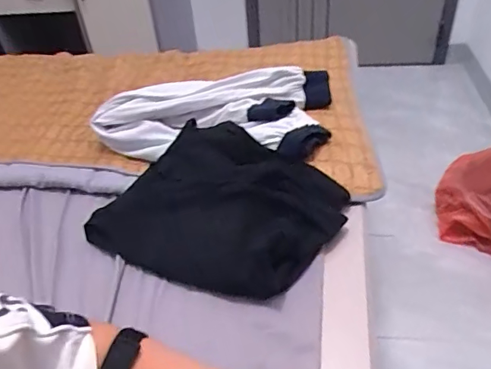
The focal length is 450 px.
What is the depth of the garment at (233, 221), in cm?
69.6
